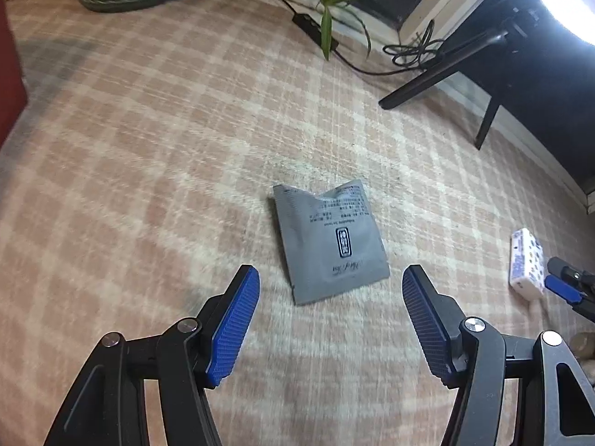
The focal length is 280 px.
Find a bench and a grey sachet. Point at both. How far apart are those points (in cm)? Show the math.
Bench: pixel (153, 148), depth ≈ 15.2 cm
Grey sachet: pixel (331, 242), depth ≈ 17.5 cm
Gap across the image ≈ 12.8 cm
Depth gap = 17.5 - 15.2 = 2.3 cm
Straight-line distance = √(gap across the image² + depth gap²) = √(12.8² + 2.3²) = 13.0 cm
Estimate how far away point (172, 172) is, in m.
0.152
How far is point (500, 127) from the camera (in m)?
0.456
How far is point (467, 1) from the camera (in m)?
0.271
